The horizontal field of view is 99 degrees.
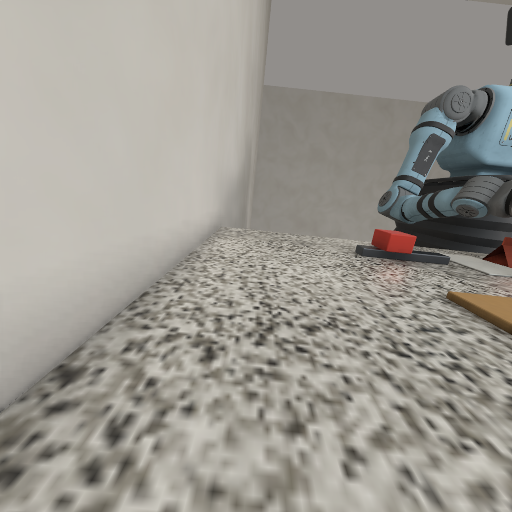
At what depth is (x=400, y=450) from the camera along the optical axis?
7.4cm

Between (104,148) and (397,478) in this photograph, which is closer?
(397,478)

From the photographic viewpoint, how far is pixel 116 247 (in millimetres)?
127

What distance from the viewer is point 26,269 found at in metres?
0.078

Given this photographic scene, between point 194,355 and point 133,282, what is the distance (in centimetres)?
7.6

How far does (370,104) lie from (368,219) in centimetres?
227.9

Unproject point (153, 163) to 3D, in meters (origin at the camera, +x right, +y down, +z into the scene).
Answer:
(-0.076, -0.068, 0.160)

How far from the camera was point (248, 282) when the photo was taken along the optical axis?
20.0cm

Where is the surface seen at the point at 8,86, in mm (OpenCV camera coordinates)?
(-77, -53, 67)

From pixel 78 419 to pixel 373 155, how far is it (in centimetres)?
556.8

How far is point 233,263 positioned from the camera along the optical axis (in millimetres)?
248

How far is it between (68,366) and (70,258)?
0.047 meters

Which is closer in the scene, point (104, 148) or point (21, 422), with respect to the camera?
point (21, 422)

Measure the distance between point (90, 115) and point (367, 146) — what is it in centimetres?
547.1

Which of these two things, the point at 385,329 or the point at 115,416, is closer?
the point at 115,416

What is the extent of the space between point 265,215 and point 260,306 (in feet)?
15.979

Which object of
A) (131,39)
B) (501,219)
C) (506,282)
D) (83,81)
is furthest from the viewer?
(501,219)

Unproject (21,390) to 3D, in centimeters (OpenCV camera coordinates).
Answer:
(-8.7, 5.0, 8.0)

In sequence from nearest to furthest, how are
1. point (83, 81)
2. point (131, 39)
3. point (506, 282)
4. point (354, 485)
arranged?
point (354, 485) < point (83, 81) < point (131, 39) < point (506, 282)

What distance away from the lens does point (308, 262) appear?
0.282 meters

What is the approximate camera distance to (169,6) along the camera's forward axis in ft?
0.525

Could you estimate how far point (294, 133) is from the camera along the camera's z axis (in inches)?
175.38

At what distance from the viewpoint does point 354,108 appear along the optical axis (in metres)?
4.309
